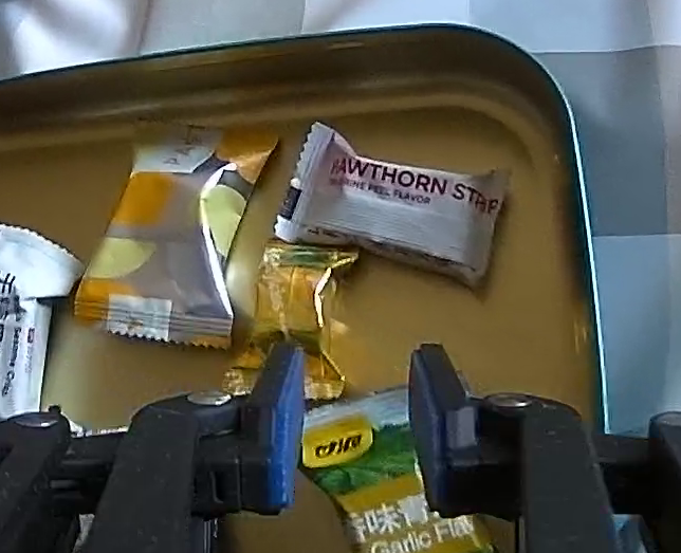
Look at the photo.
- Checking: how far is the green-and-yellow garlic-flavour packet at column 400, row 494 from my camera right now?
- 191 millimeters
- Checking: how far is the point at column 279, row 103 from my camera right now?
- 255 millimeters
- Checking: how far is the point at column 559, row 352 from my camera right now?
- 215 millimeters
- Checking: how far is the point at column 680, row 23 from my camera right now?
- 247 millimeters
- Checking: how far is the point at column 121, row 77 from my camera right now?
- 247 millimeters
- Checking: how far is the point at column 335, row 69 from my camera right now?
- 242 millimeters
